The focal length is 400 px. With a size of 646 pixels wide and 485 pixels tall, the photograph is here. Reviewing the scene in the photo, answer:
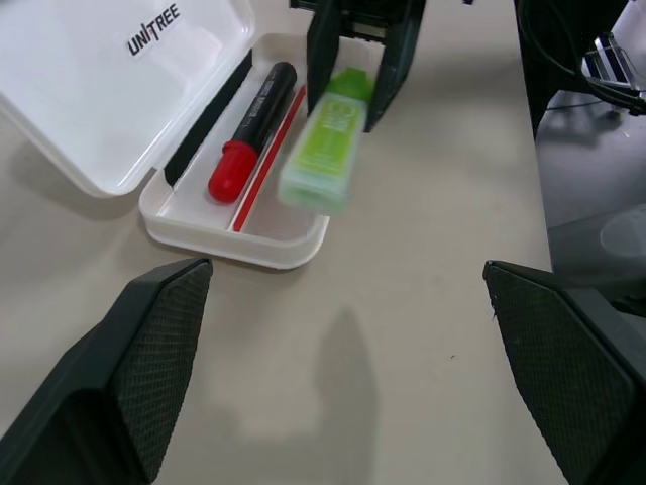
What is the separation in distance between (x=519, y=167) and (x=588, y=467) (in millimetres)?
208

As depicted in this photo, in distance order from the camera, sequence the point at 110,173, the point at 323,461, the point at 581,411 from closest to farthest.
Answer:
the point at 581,411, the point at 323,461, the point at 110,173

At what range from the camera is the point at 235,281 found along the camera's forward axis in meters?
0.181

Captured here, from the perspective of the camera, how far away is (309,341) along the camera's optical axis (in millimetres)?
167

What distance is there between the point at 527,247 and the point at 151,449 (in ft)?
0.657

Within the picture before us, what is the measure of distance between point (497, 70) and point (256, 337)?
0.271 meters

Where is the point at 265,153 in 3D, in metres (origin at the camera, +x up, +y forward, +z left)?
(0.054, 0.237, 0.033)

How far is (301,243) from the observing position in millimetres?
177

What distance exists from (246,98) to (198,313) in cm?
21.1

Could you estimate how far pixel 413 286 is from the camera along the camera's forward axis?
0.604 ft

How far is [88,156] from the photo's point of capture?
0.185m

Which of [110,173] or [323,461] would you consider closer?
[323,461]

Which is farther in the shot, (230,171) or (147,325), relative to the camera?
(230,171)

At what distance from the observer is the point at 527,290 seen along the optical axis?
0.082 m

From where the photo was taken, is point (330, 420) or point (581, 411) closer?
point (581, 411)

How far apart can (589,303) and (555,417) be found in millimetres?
22

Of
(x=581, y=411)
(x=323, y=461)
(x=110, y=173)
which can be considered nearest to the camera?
(x=581, y=411)

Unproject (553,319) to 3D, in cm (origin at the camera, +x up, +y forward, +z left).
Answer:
(-1.4, 7.3, -4.3)

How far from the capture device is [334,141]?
0.562ft

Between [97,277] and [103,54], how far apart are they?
109 millimetres

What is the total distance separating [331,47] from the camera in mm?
207

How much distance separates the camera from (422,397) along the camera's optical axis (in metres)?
0.155

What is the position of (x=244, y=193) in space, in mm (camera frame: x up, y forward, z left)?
(27, 217, 42)
